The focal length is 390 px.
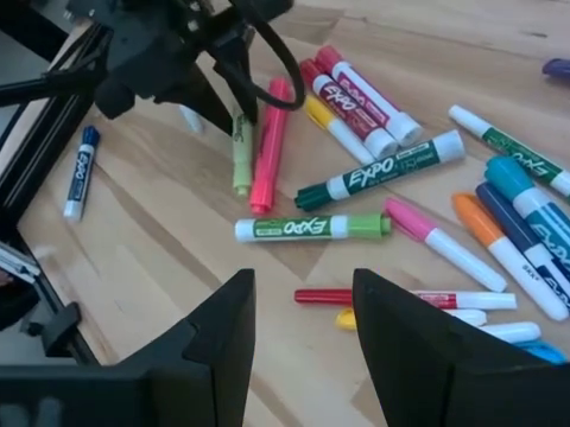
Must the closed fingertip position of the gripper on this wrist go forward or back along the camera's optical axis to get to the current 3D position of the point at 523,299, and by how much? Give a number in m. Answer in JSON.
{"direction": "forward", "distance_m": 0.112}

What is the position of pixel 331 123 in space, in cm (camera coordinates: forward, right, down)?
(30.7, 3.7, -7.1)

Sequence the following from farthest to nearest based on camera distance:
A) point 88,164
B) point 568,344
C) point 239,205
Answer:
point 88,164
point 239,205
point 568,344

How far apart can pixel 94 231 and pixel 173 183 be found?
0.122 m

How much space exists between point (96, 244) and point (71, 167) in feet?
0.449

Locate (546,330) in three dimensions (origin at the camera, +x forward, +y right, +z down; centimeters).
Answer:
(21.2, 14.1, 6.3)

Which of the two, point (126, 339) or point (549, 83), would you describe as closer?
point (549, 83)

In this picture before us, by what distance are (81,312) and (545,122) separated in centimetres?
43.7

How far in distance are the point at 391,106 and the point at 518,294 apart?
0.149 m

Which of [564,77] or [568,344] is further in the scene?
[564,77]

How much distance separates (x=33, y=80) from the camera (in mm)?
456

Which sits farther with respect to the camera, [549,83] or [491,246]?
[549,83]

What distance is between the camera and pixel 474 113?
269 millimetres

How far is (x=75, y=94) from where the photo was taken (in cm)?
49.6

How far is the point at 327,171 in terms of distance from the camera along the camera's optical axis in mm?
309

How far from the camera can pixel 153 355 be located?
0.059 metres

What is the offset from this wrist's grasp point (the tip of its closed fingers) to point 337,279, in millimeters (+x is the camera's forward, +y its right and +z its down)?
(168, 32, 28)

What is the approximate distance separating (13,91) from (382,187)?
44.1 cm

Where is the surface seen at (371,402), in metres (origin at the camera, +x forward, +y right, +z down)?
(0.243, 0.054, 0.119)

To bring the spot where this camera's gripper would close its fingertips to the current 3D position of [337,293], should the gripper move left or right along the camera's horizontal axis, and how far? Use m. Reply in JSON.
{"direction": "right", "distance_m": 0.030}

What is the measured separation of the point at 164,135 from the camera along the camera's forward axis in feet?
1.368

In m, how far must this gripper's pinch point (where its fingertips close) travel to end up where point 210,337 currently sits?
0.047

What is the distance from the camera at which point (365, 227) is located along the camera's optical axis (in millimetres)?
266

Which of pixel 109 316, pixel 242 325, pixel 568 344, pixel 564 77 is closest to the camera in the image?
pixel 242 325

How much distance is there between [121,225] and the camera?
1.333 feet

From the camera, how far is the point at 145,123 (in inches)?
17.31

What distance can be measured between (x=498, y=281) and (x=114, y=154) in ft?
1.349
